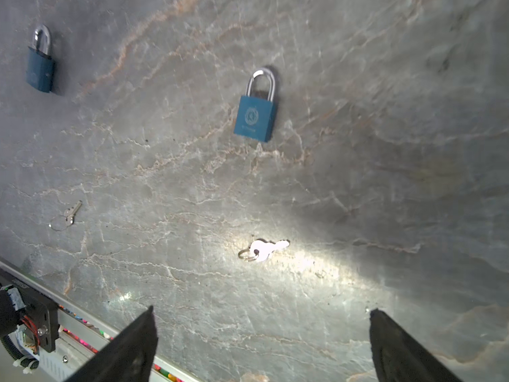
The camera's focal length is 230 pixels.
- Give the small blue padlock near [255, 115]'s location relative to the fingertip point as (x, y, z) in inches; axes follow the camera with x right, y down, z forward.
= (-0.1, -3.9, 2.0)
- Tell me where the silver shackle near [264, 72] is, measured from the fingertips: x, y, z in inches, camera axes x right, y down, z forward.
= (0.1, -5.0, 2.2)
